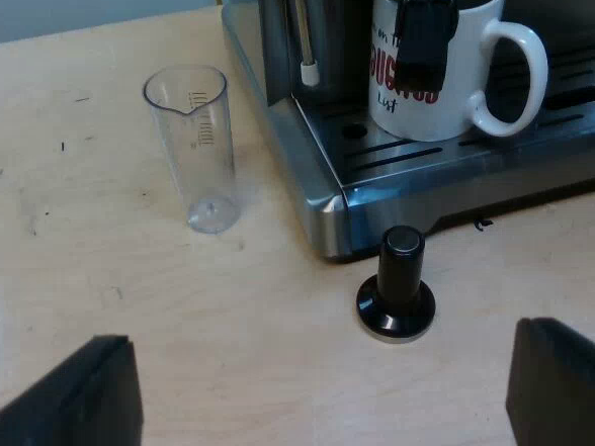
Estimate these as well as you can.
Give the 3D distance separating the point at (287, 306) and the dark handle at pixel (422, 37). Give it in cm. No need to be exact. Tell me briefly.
About 20 centimetres apart.
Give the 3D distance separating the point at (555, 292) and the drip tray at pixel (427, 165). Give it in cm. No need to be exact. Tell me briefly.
About 12 centimetres apart.
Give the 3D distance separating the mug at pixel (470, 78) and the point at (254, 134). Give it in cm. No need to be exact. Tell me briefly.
About 20 centimetres apart.
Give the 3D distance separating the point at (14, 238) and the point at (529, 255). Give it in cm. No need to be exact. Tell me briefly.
About 37 centimetres apart.
